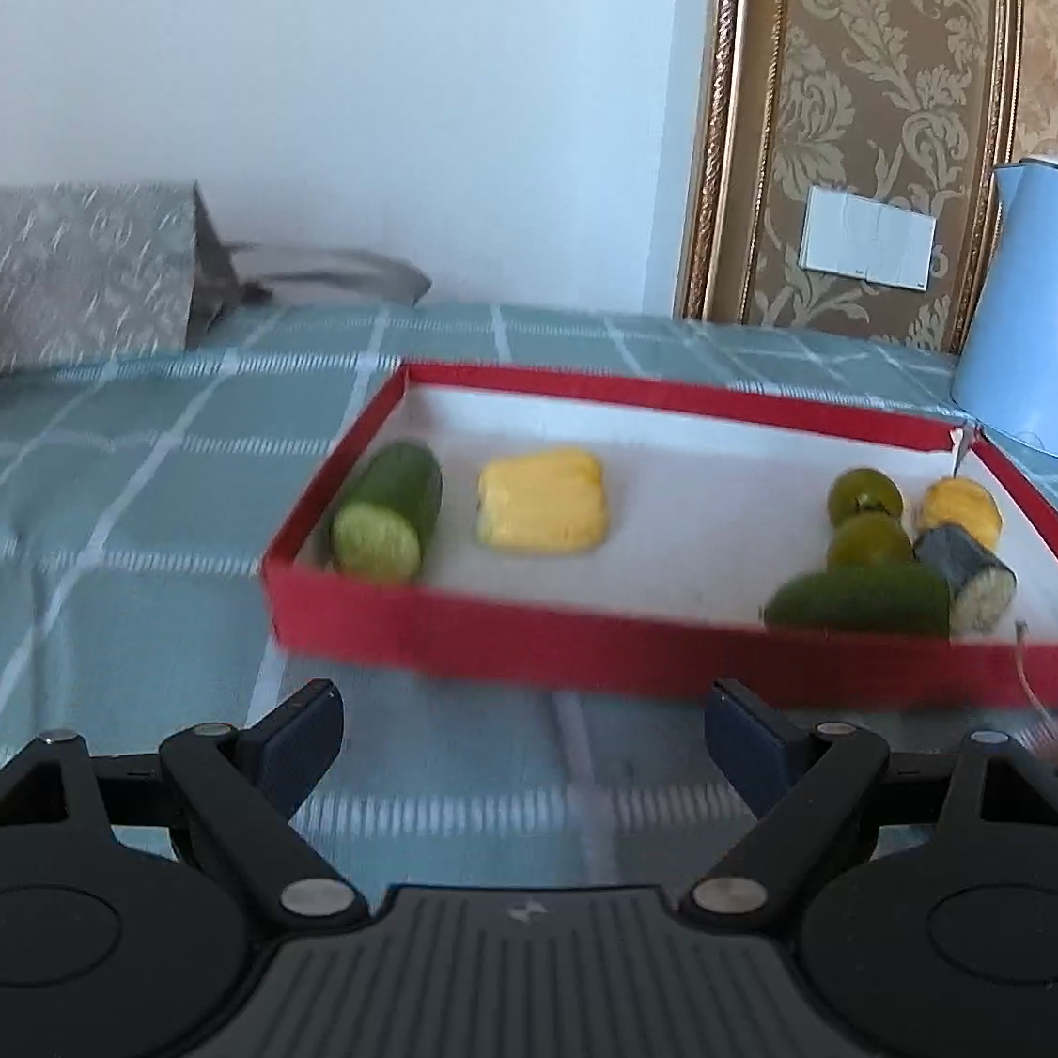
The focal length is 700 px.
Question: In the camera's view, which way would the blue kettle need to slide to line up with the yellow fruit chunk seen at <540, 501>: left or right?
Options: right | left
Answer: left

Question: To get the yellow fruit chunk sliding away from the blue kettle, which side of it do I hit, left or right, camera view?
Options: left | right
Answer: right

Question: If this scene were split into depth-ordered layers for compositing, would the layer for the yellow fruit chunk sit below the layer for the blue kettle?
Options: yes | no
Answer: no

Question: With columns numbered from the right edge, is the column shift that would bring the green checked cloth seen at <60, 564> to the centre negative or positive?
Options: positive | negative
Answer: negative

